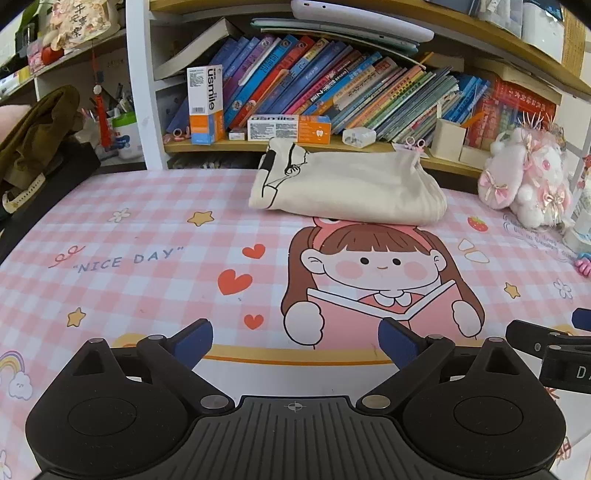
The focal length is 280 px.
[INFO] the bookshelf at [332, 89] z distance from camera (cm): 42.5
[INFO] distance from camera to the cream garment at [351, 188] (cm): 32.6
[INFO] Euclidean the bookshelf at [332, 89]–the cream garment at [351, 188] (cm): 23.5
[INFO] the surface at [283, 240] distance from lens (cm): 30.9
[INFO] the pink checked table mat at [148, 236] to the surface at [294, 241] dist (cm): 18.3
